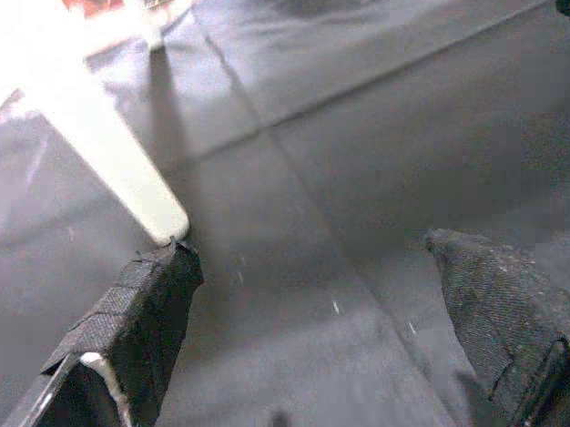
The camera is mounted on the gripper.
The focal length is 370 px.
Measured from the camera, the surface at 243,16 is 20 in away.
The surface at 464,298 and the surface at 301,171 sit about 6 in from each other.
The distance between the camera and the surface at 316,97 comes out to 12 in.
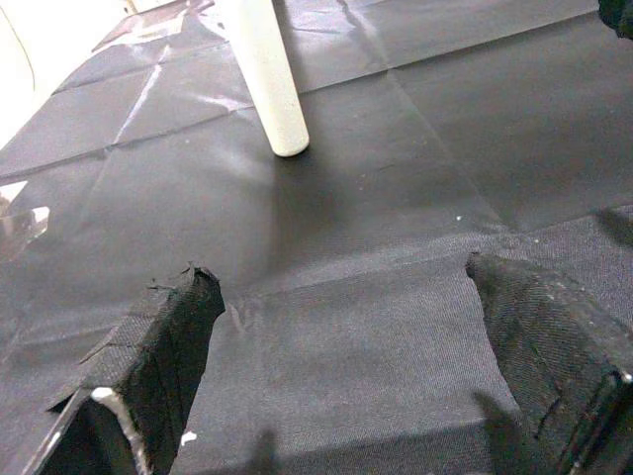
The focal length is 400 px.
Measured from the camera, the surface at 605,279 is 6 in away.
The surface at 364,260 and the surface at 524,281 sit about 4 in from each other.
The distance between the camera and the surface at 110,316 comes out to 8 in.
